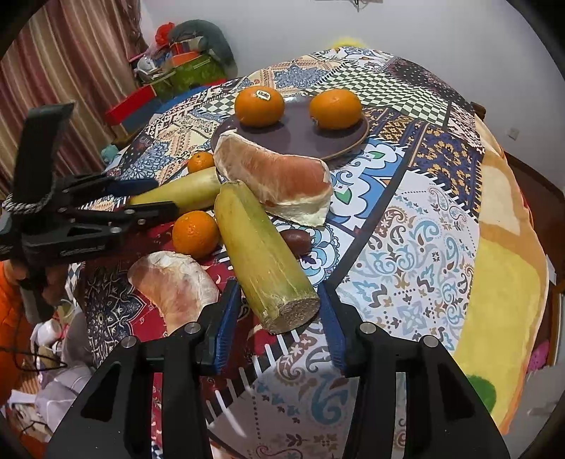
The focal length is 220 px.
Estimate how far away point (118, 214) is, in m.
0.127
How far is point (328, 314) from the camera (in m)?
0.093
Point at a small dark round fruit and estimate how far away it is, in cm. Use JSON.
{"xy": [299, 241], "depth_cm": 14.2}
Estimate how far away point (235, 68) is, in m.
1.352
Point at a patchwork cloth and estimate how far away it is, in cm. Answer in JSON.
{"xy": [426, 241], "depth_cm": 13.3}
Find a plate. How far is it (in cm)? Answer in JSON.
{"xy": [295, 134], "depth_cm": 24.7}
